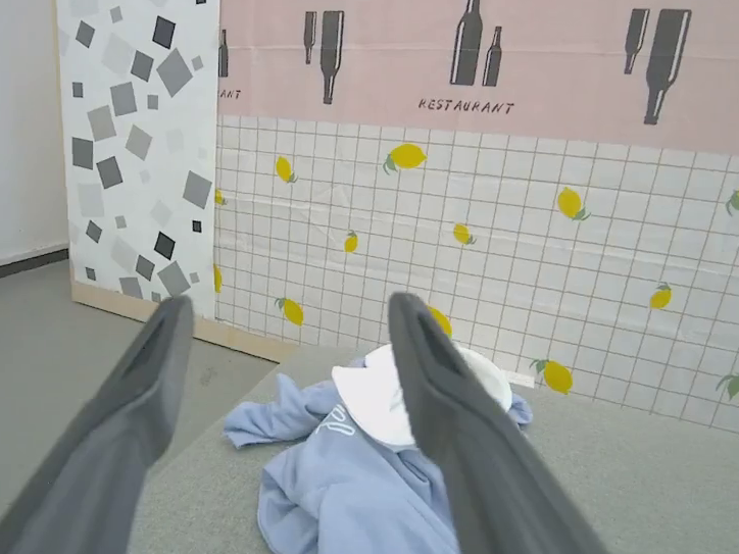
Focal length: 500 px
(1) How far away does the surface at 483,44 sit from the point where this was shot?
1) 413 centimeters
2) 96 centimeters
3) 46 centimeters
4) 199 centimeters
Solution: 2)
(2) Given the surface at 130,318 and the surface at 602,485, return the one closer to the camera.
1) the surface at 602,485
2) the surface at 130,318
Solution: 1)
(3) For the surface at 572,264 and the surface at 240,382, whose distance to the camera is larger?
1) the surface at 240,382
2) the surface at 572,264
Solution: 1)
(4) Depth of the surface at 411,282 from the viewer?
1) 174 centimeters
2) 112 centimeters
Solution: 2)
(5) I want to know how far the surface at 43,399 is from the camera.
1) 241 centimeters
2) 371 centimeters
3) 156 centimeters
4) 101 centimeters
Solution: 4)
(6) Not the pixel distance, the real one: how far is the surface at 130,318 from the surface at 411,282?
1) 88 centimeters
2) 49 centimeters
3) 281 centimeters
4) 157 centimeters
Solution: 1)
